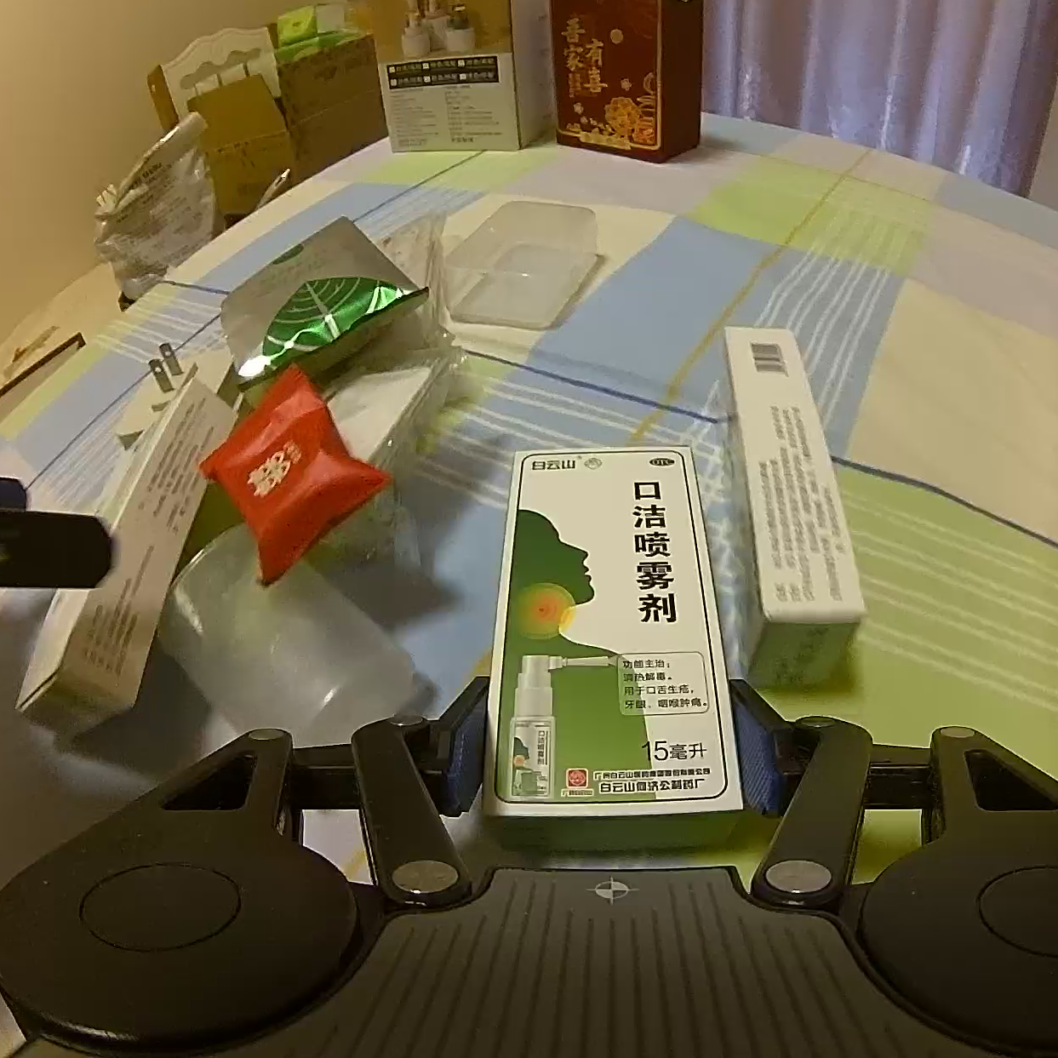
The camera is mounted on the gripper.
Question: Horizontal direction for moving the red packet to the green-and-white spray box at (613, 608)? (left/right)
Answer: right

Question: Considering the gripper fingers open to 0.027m, is the green-and-white spray box at (613, 608) narrow enough to fit between them? (Y/N)
Answer: N

Question: To get the narrow white box at (787, 497) over to the green-and-white spray box at (613, 608), would it have to go right or left in the image?
Answer: left

